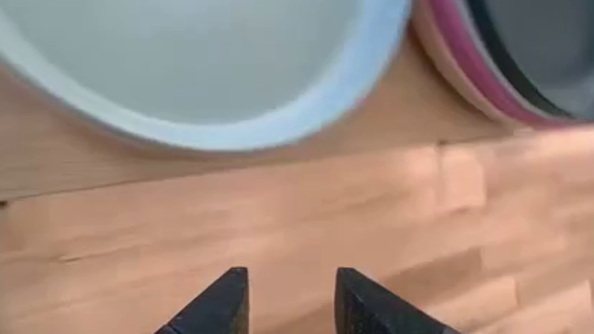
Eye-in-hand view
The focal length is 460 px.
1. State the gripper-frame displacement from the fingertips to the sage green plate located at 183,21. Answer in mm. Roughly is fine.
38 mm left; 63 mm up; 93 mm forward
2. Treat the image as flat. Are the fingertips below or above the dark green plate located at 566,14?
below
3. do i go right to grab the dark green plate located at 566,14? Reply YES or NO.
YES
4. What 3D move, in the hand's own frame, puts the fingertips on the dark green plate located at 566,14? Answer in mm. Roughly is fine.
161 mm right; 71 mm up; 177 mm forward
